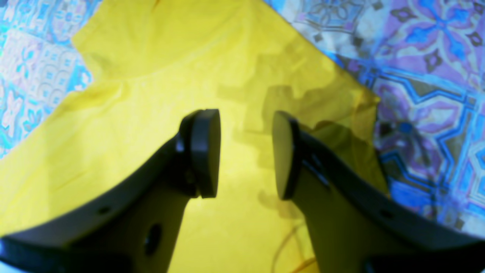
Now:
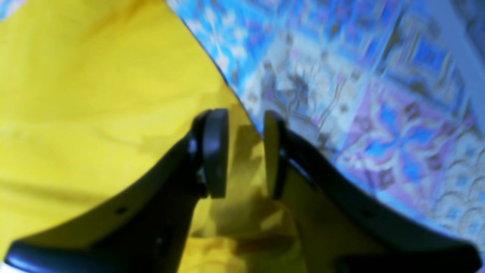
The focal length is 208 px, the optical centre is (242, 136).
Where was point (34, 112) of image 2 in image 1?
[146, 79]
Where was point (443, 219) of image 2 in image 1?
out of view
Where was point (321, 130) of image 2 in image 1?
[355, 34]
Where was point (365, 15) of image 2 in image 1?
out of view
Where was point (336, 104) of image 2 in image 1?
[368, 5]
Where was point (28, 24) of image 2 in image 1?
[129, 26]
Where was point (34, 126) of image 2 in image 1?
[148, 88]
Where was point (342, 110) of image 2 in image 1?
[376, 9]
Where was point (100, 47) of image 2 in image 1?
[173, 25]
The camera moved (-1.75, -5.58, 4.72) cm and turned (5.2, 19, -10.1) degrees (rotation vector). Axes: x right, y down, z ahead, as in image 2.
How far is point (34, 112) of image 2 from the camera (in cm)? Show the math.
In image 1: (146, 79)
Lens distortion: small
Corrected for the turn = (146, 79) rotated by (-5.2, -19, 10.1) degrees = (62, 62)
Disparity in y = 62 - 112 = -50 px
Pixels from centre = 62 - 136 = -74 px
Depth = (focal length · move down - pixels from centre · move ahead) / disparity = (208 · (-5.58) - (-74) · 4.72) / (-50) = (-1160.64 - (-349.28)) / (-50) = -811.36 / (-50) = 16.2 cm
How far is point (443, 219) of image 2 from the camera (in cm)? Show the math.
In image 1: out of view, so can't triangulate
Depth ≈ 16.2 cm
